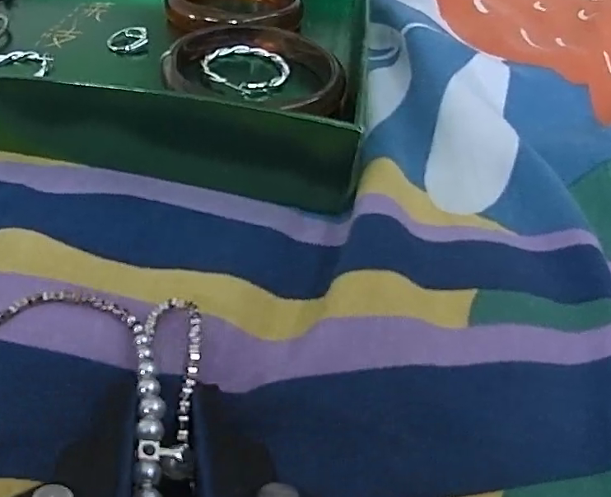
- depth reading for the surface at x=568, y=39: 24.2 cm
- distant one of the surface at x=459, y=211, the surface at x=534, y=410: The surface at x=459, y=211
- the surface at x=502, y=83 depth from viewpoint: 19.6 cm
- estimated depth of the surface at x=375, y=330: 12.4 cm
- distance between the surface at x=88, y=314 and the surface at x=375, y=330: 7.3 cm
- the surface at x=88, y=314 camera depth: 12.1 cm
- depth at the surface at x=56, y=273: 12.8 cm
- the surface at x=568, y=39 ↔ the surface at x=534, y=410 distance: 22.0 cm
